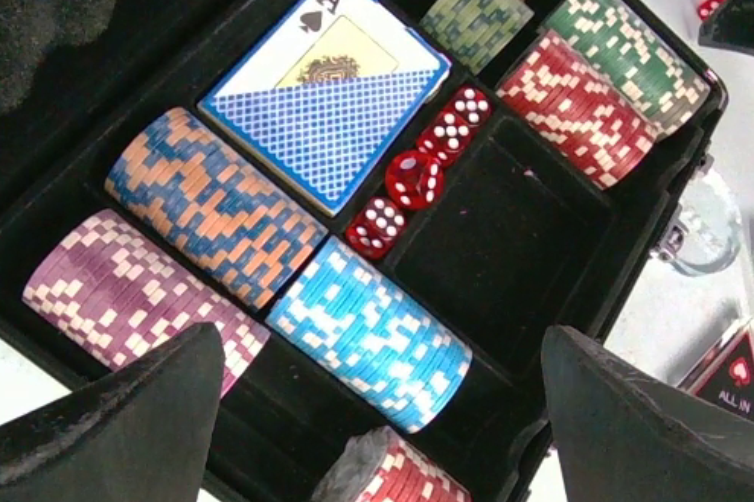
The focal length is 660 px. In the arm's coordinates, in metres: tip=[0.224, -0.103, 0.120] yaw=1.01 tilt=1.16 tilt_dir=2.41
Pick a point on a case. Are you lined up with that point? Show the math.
Case: pixel (518, 259)
Where the gripper would land if lowered vertically: (280, 375)
Offset right in the picture ≈ 0.110 m
Offset up in the picture ≈ 0.055 m
Picture right, in the arm's axes = (cos(yaw), sin(yaw)) = (cos(1.01), sin(1.01)) = (0.532, 0.847)
Picture up, in the arm's axes = (-sin(yaw), cos(yaw)) = (-0.847, 0.532)
Move = offset right * picture right + offset up * picture up = 0.110 * (0.532, 0.847) + 0.055 * (-0.847, 0.532) = (0.012, 0.122) m
Goal = tip + move = (0.224, -0.103) + (0.012, 0.122) = (0.236, 0.019) m
Length of the move = sqrt(0.012^2 + 0.122^2) = 0.123 m
Lined up (within 0.02 m)? 0.123 >= 0.02, so no
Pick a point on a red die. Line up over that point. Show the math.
Red die: pixel (416, 178)
Where the gripper would land if lowered vertically: (280, 375)
Offset right in the picture ≈ 0.049 m
Offset up in the picture ≈ 0.078 m
Picture right, in the arm's axes = (cos(yaw), sin(yaw)) = (cos(1.01), sin(1.01)) = (0.532, 0.847)
Picture up, in the arm's axes = (-sin(yaw), cos(yaw)) = (-0.847, 0.532)
Move = offset right * picture right + offset up * picture up = 0.049 * (0.532, 0.847) + 0.078 * (-0.847, 0.532) = (-0.040, 0.083) m
Goal = tip + move = (0.224, -0.103) + (-0.040, 0.083) = (0.184, -0.020) m
Length of the move = sqrt((-0.040)^2 + 0.083^2) = 0.092 m
Lined up before the move (within 0.02 m)? 0.092 >= 0.02, so no
